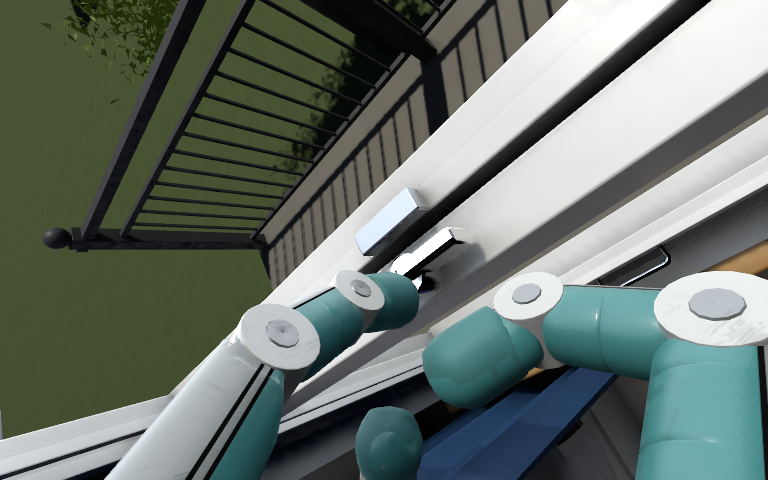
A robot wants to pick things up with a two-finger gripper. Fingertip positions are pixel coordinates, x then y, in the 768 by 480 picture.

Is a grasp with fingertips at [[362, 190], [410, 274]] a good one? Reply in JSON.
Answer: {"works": false, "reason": "blocked"}

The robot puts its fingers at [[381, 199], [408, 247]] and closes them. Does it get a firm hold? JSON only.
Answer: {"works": true}

